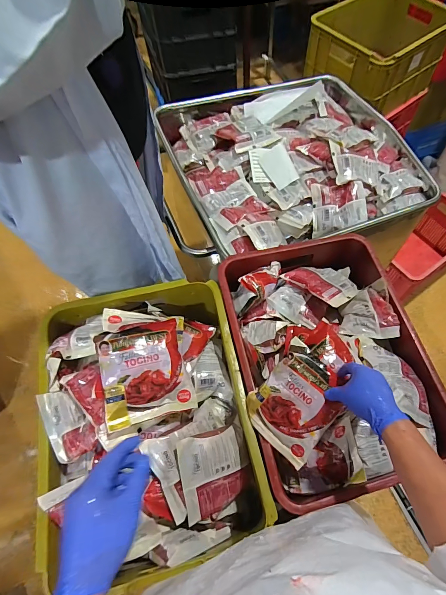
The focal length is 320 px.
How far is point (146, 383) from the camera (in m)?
0.524
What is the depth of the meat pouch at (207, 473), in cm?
55.9
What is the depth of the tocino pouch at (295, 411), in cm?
53.2
